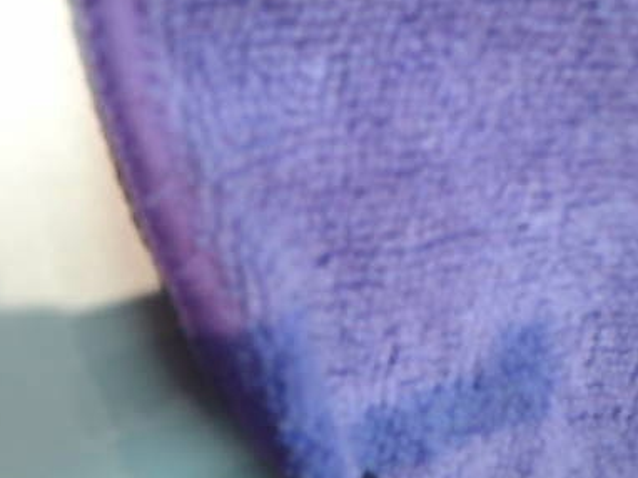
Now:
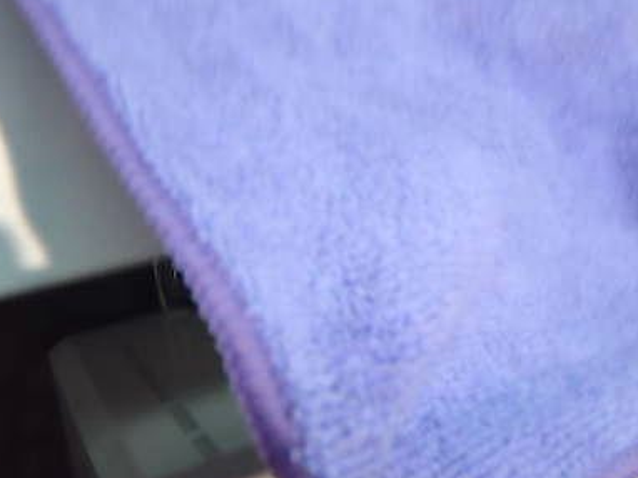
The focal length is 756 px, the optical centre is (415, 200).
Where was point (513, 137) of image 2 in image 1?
out of view
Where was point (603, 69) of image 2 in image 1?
out of view
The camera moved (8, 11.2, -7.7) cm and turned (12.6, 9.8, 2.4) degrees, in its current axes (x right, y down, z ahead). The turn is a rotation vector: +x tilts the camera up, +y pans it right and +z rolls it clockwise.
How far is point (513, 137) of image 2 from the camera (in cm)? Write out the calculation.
Same point in image 1: out of view, so can't triangulate
Depth ≈ 23.1 cm
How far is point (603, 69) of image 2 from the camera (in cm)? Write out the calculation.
Same point in image 1: out of view, so can't triangulate
Depth ≈ 25.6 cm
